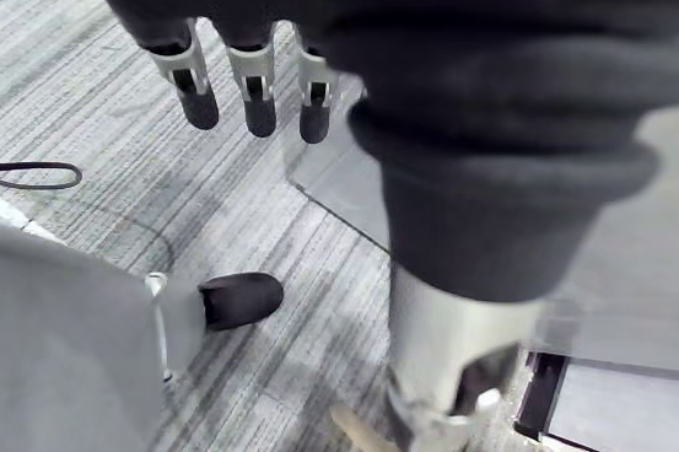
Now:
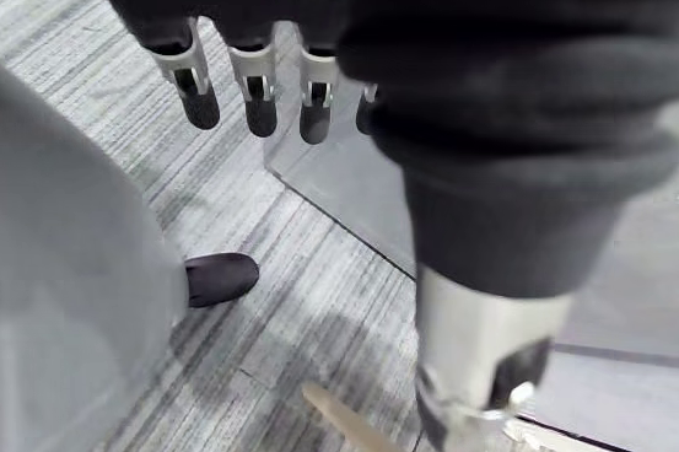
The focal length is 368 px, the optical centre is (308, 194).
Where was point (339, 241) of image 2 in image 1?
[366, 254]
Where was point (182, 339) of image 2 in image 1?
[205, 361]
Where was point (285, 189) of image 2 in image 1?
[308, 202]
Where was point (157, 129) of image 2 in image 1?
[178, 145]
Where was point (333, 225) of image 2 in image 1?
[359, 238]
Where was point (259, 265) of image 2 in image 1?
[283, 283]
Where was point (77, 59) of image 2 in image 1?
[98, 78]
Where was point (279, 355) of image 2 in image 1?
[305, 377]
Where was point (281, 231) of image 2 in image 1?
[305, 246]
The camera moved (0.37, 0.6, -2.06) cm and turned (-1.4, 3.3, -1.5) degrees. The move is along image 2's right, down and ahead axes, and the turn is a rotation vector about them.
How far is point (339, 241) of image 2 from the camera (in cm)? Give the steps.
Match in image 1: (366, 254)
Lens distortion: small
Corrected for the turn = (366, 254) rotated by (1.4, -3.3, 1.5) degrees = (343, 246)
Shift in y = 246 - 241 = 5 px, too small to triangulate
Depth ≈ 60.2 cm
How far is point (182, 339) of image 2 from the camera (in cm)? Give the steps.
Match in image 1: (205, 361)
Lens distortion: small
Corrected for the turn = (205, 361) rotated by (1.4, -3.3, 1.5) degrees = (179, 350)
Shift in y = 350 - 339 = 11 px
Pixels from centre = 350 - 194 = 156 px
Depth = (focal length × move down - pixels from centre × move ahead) / shift = (368 × 0.6 - 156 × (-2.06)) / 11 = (220.8 - (-321.36)) / 11 = 542.16 / 11 = 49.3 cm
